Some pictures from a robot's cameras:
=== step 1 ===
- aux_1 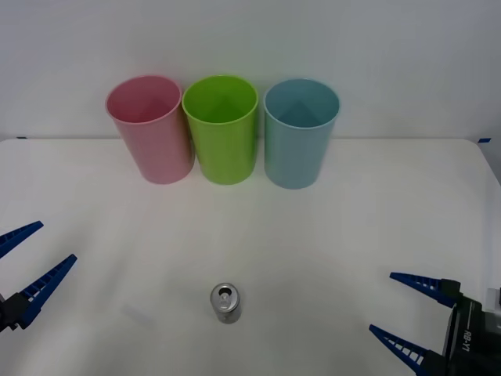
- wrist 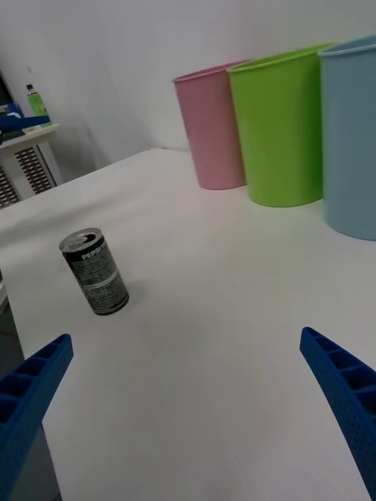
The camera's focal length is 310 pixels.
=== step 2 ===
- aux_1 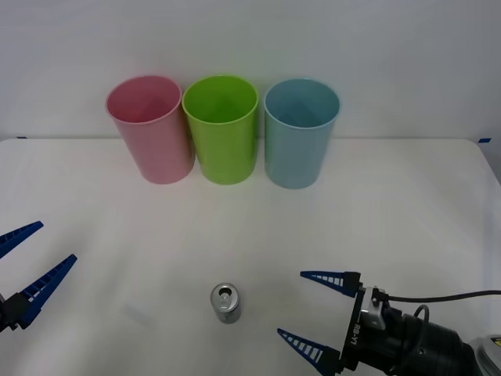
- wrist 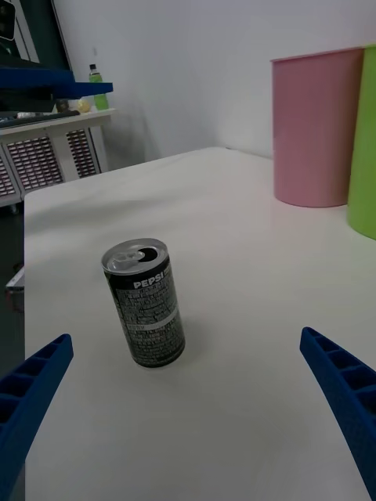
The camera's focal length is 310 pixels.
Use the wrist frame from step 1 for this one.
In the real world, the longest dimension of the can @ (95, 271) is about 11.2 cm.
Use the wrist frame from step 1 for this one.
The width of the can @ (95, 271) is 4.9 cm.
